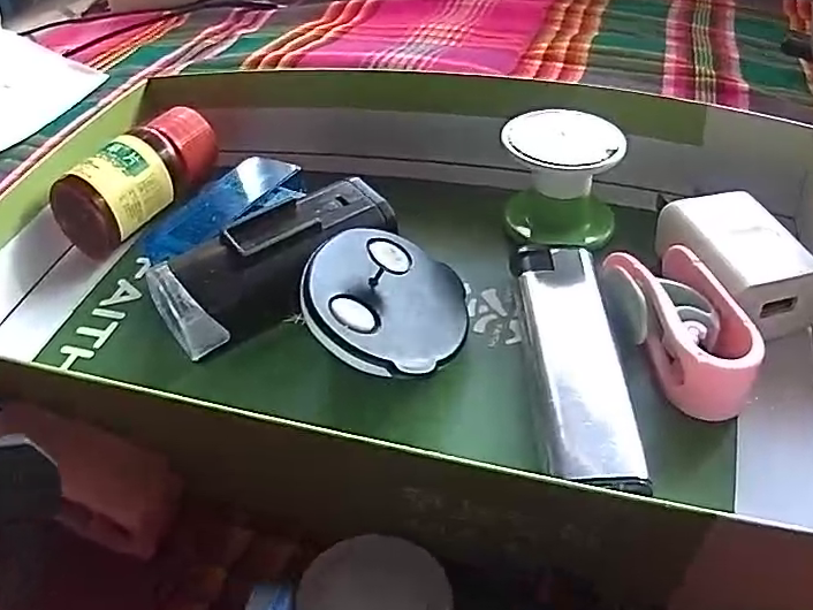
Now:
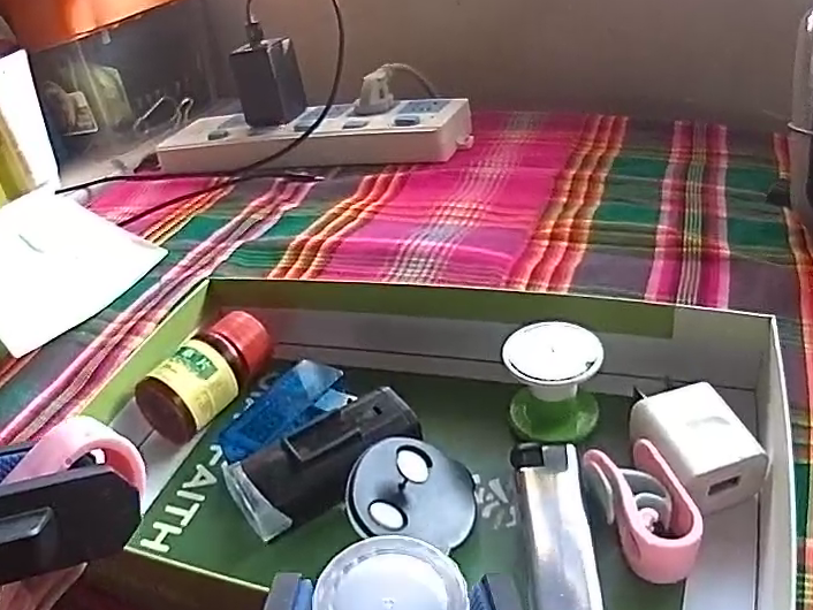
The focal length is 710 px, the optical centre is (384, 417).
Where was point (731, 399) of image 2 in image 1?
[775, 216]
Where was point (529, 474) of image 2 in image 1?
[534, 282]
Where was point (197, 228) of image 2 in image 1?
[144, 56]
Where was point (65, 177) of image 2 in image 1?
[8, 26]
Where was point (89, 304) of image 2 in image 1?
[16, 129]
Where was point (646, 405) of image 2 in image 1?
[678, 208]
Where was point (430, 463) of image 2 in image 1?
[409, 258]
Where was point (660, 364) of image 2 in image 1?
[686, 175]
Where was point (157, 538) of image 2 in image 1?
[64, 363]
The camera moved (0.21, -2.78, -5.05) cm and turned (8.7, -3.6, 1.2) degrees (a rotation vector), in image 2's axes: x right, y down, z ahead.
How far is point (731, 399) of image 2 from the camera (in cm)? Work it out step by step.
Match in image 1: (775, 216)
Lens distortion: too large to triangulate
Depth by eye ≈ 24.7 cm
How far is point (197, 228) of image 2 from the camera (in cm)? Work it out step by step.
Match in image 1: (144, 56)
Lens distortion: too large to triangulate
Depth by eye ≈ 45.6 cm
